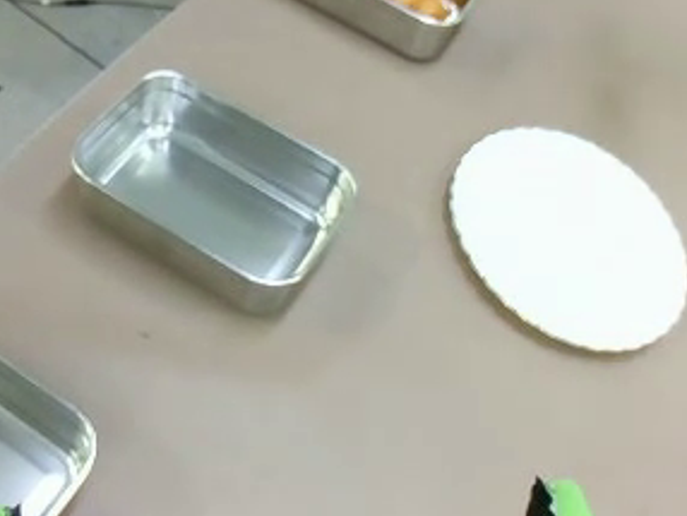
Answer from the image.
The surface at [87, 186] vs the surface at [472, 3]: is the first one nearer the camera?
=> yes
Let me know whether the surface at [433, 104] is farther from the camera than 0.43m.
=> yes
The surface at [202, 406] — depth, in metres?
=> 0.553
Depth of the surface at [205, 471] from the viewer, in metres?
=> 0.529
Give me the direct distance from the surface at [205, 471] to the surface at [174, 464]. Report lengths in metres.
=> 0.020
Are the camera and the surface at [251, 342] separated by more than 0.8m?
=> no
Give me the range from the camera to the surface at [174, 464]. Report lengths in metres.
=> 0.526
